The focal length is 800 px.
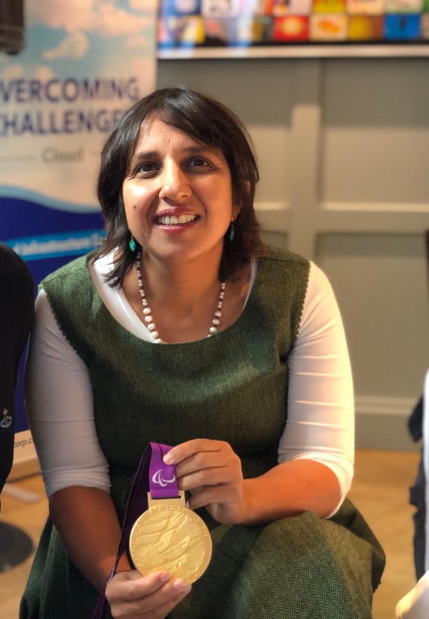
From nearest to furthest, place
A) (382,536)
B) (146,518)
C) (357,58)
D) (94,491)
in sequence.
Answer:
(146,518) < (94,491) < (382,536) < (357,58)

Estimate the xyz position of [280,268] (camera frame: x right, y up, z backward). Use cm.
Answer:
(12, 7, -145)

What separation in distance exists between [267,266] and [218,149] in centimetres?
24

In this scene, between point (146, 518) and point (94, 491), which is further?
point (94, 491)

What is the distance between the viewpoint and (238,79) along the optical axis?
3.18m

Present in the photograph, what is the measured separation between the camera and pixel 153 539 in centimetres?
109

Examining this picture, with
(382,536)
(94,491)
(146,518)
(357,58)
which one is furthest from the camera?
(357,58)

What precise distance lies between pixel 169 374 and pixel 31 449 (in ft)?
4.52

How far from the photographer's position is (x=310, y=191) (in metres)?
3.20

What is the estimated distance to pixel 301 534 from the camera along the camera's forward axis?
1.22 m

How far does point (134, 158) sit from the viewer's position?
4.42ft

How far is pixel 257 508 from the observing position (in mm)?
1238

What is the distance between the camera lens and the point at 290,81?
3.16 metres

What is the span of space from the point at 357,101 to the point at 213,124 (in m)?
1.94

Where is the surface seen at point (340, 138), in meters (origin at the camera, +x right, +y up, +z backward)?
(0.50, 0.67, -3.16)

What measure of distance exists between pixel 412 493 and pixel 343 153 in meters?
1.70

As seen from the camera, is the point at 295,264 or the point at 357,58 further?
the point at 357,58

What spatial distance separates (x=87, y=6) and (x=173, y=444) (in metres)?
1.73

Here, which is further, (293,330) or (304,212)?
(304,212)

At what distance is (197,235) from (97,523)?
493 millimetres

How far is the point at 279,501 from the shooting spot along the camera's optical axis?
127cm

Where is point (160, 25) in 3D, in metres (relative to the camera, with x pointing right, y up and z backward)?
(-0.21, 1.13, -3.18)

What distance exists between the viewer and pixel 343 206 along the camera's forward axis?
3.19 meters
